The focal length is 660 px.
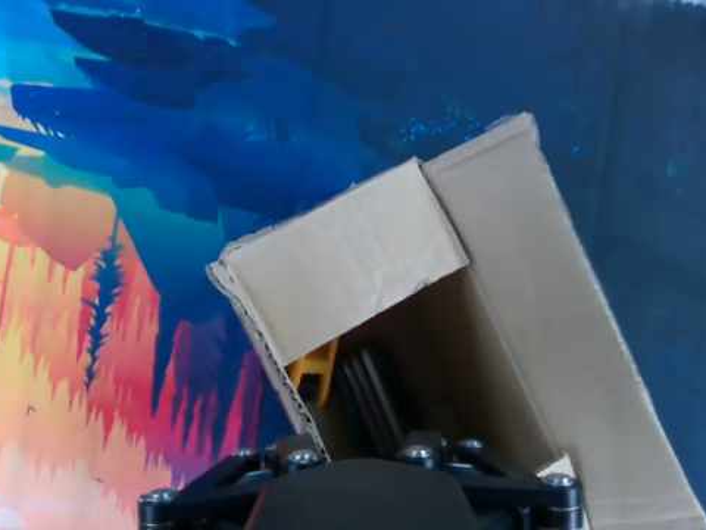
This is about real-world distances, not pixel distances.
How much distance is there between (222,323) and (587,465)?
0.792 ft

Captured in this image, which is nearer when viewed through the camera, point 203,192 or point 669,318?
point 203,192

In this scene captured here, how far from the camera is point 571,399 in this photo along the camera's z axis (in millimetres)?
300

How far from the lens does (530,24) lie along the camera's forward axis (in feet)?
1.595

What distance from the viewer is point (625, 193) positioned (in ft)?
1.630

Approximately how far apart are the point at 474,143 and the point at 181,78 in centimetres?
22.9

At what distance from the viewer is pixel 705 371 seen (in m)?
0.504

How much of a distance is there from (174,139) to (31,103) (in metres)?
0.088

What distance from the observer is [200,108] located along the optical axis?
1.446 ft

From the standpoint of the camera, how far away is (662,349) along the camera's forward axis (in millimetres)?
499

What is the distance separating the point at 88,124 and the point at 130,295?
11.1cm

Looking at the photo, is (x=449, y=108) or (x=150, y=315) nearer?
(x=150, y=315)

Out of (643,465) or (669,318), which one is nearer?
(643,465)

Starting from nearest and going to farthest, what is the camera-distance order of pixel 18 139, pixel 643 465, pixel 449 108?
pixel 643 465
pixel 18 139
pixel 449 108

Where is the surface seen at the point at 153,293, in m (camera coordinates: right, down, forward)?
(-0.128, 0.019, 0.431)

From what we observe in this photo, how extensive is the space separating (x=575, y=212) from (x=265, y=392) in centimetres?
25.9

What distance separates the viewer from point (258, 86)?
448mm

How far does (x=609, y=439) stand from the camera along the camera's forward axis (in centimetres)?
29.6

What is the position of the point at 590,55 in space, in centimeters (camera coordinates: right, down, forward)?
(17.6, -15.5, 49.4)

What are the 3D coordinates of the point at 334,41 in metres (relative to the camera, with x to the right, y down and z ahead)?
(-0.013, -0.153, 0.459)

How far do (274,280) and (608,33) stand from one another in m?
0.352

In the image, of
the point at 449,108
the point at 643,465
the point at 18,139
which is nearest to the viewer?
the point at 643,465

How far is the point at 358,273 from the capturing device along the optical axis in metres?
0.303
